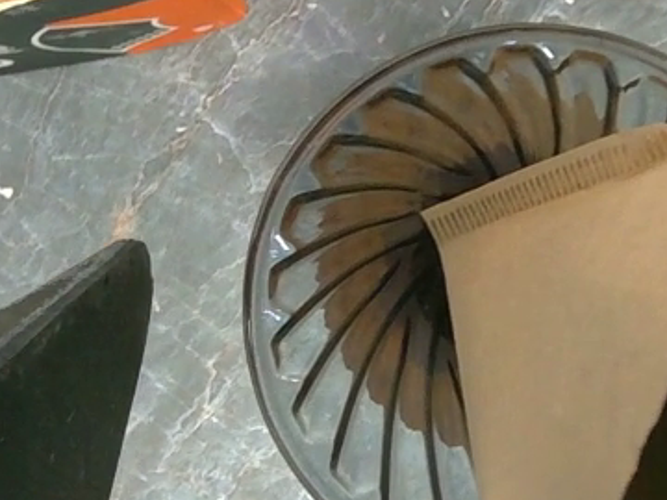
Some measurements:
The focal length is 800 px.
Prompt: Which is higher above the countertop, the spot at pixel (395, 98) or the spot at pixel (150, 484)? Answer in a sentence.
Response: Of the spot at pixel (395, 98) and the spot at pixel (150, 484), the spot at pixel (395, 98) is higher.

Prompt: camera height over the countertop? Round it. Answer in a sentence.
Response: The camera is 14 in above the countertop.

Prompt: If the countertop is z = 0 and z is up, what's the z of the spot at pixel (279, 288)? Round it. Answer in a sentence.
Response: The spot at pixel (279, 288) is 8 in above the countertop.

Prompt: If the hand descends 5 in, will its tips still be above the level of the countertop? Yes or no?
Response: yes

